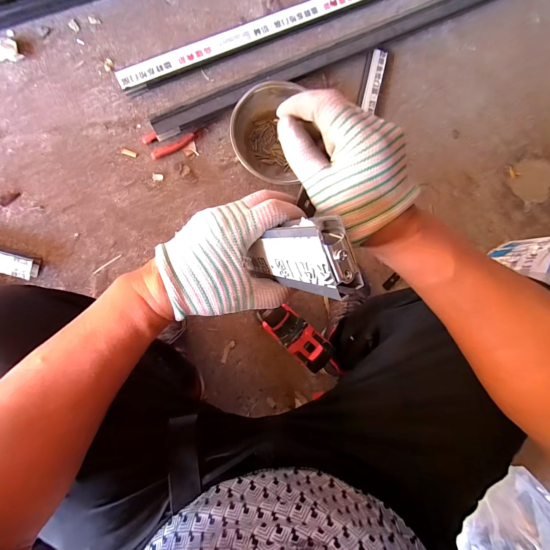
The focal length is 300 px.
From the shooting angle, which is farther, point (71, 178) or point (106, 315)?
point (71, 178)

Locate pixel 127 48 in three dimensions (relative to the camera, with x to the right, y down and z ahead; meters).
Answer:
(-0.349, -0.536, 0.662)

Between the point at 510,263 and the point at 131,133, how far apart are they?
3.093 feet

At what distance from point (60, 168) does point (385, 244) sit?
729 mm

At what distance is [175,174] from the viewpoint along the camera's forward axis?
691 millimetres

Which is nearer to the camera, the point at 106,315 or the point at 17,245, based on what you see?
the point at 106,315

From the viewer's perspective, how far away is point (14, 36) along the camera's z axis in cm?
60.5

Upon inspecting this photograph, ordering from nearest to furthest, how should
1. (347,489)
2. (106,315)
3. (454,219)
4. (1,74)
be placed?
(106,315)
(347,489)
(1,74)
(454,219)

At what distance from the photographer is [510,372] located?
0.249 m

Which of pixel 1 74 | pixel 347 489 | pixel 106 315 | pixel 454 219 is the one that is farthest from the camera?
pixel 454 219

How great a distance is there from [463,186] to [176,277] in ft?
2.871

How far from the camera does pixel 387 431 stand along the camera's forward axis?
0.353 m

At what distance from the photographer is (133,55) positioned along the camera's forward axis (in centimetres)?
66.8

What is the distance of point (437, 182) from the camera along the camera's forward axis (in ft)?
2.713

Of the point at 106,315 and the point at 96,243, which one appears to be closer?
the point at 106,315

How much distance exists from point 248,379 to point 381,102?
2.574ft

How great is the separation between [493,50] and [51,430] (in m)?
1.198

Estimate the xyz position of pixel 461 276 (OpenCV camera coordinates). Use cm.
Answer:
(14.1, 0.0, 24.2)

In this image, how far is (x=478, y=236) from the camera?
849 mm

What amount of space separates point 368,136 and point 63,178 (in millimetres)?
710

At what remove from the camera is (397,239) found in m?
0.251

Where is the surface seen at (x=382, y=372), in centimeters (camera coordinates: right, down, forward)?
(12.1, 11.1, 36.6)

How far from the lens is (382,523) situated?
30.7cm
